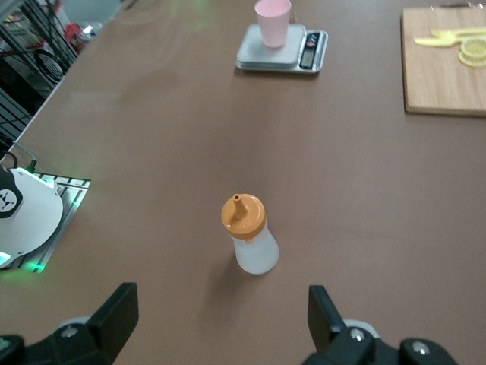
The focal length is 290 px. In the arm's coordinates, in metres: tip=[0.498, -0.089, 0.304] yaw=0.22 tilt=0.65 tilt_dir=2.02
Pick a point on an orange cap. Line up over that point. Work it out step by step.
Orange cap: at (244, 217)
Where the gripper would land: (272, 326)
Offset right in the picture ≈ -0.014 m
Offset up in the picture ≈ 0.109 m
Picture right, in the arm's axes = (cos(yaw), sin(yaw)) = (cos(0.22), sin(0.22)) = (0.976, 0.218)
Picture up, in the arm's axes = (-sin(yaw), cos(yaw)) = (-0.218, 0.976)
Move = offset right · picture right + offset up · picture up = -0.014 · (0.976, 0.218) + 0.109 · (-0.218, 0.976) = (-0.037, 0.103) m
Goal = tip + move = (0.498, -0.089) + (-0.037, 0.103) = (0.461, 0.014) m
Distance to move = √((-0.037)² + 0.103²) = 0.109 m
Lined up before moving (within 0.02 m)? 0.109 ≥ 0.02, so no
